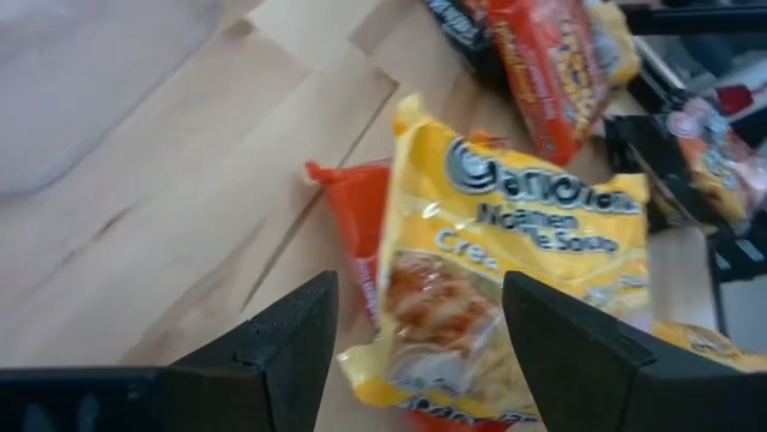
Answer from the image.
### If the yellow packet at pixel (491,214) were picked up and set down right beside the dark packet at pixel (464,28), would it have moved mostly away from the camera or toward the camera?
Away from the camera

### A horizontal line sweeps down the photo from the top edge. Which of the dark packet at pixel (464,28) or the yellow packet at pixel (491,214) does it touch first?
The dark packet

